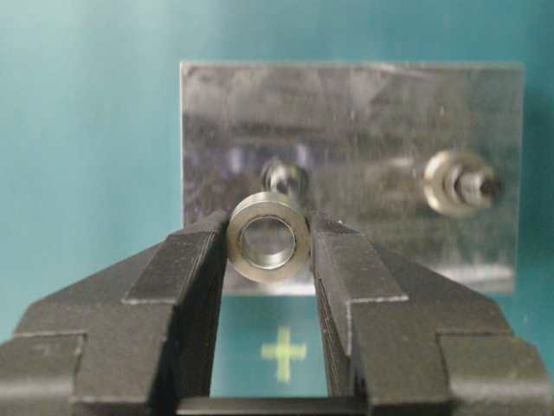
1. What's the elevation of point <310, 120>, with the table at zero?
2.5 centimeters.
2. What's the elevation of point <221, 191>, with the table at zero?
2.4 centimeters.
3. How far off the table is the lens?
26.8 centimeters.
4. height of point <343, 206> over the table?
2.4 centimeters.
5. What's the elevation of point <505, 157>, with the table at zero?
2.6 centimeters.
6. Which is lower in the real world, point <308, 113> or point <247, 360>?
Point <247, 360>.
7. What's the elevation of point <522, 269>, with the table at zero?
0.0 centimeters.
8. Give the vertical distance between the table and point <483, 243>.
2.5 centimeters.
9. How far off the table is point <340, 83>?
2.5 centimeters.
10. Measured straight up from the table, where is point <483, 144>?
2.6 centimeters.
